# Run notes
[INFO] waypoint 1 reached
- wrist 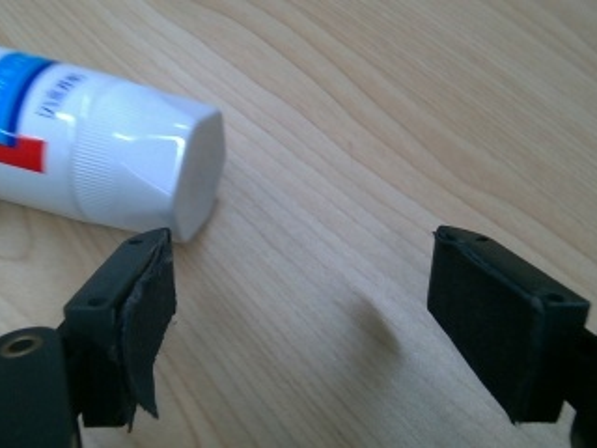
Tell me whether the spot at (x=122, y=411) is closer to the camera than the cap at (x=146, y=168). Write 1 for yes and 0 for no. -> 1
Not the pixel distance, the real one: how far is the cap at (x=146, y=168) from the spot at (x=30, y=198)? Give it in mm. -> 37 millimetres
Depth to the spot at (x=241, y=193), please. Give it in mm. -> 133 millimetres
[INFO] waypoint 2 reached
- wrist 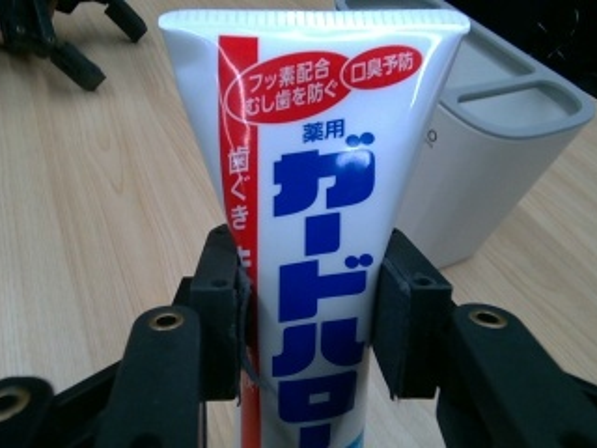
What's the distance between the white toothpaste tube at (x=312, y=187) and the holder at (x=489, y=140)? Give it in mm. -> 130 millimetres
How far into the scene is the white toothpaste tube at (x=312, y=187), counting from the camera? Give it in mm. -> 76 millimetres
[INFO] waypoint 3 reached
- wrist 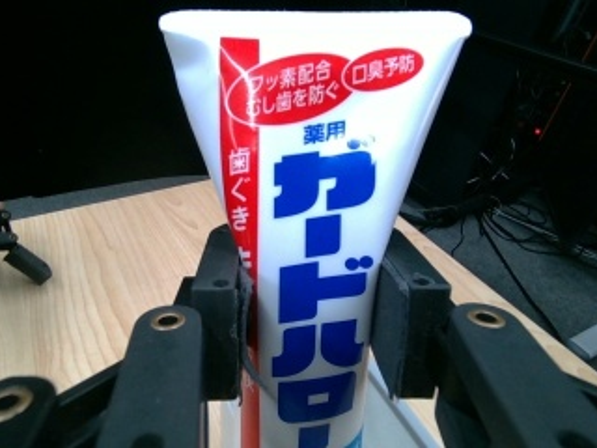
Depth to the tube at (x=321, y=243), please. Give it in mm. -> 81 millimetres
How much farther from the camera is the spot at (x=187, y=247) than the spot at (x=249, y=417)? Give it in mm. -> 332 millimetres
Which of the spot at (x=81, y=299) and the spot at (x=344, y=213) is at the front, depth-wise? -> the spot at (x=344, y=213)
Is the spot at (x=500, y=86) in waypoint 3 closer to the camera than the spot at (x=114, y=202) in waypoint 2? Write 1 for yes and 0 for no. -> 0
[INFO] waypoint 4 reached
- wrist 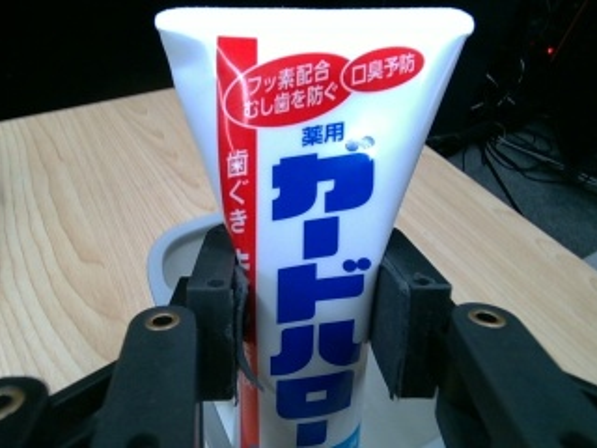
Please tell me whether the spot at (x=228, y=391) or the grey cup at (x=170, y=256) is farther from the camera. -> the grey cup at (x=170, y=256)
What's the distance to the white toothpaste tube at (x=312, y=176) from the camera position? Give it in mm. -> 74 millimetres
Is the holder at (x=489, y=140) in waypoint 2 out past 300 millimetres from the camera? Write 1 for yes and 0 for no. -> 0
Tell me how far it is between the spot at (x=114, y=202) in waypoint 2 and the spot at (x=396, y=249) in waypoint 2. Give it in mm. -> 234 millimetres
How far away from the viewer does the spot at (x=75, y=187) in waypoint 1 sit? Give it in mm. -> 96 millimetres
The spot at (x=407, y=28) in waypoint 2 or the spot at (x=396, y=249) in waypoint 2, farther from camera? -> the spot at (x=396, y=249) in waypoint 2
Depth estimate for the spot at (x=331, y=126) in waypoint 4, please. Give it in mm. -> 71 millimetres
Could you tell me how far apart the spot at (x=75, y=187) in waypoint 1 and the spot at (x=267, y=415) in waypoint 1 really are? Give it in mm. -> 77 millimetres
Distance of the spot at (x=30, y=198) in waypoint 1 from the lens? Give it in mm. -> 102 millimetres
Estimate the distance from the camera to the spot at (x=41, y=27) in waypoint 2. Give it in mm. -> 298 millimetres
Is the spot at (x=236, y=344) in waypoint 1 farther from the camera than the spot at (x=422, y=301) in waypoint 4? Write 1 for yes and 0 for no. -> 1
